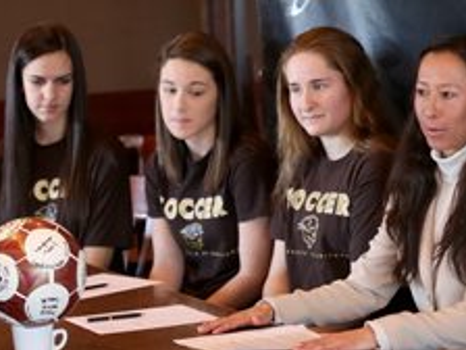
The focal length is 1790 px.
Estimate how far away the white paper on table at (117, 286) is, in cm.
403.1
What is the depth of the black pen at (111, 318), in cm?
359.0
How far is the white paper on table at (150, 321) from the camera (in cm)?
356.8
